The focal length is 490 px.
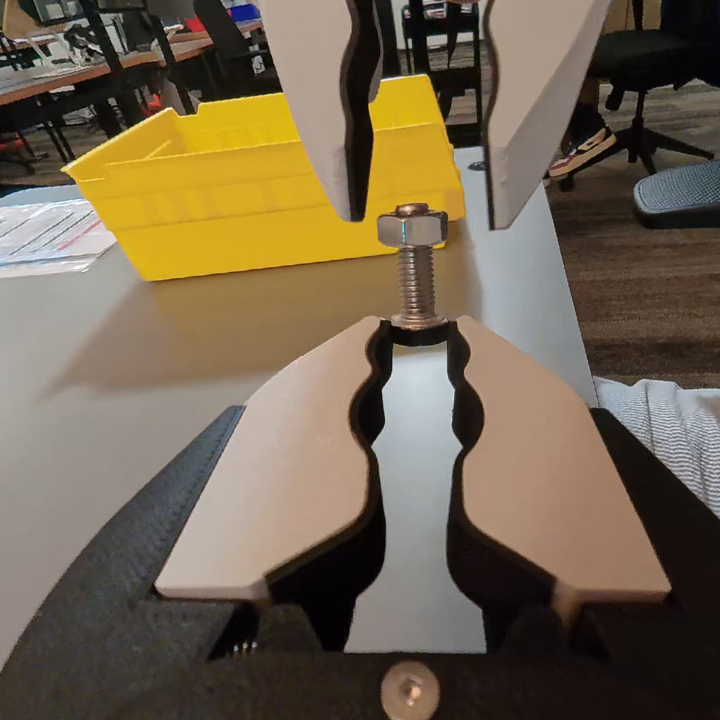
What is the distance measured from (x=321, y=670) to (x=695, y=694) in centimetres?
4.0

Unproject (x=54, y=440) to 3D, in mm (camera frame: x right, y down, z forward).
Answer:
(-174, 47, 313)

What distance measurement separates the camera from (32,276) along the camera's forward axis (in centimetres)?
52.3

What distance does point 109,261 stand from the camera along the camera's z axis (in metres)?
0.519

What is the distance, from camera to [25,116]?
2128 mm

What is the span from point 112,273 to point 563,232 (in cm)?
177.2

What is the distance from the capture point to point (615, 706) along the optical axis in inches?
1.82

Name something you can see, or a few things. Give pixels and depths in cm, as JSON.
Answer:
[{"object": "silver hexagonal steel nut", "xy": [411, 229], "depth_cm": 11.9}, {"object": "short silver threaded steel bolt", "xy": [416, 279], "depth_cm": 12.6}, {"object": "yellow rectangular plastic bin", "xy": [227, 203], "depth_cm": 39.3}]

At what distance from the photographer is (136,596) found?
6.7 centimetres

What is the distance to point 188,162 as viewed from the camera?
0.373 metres

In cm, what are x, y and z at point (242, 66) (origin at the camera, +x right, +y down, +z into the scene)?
(-73.8, -195.2, 338.0)

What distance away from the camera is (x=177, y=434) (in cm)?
29.5

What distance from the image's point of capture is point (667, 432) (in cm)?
29.9

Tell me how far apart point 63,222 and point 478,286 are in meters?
0.536
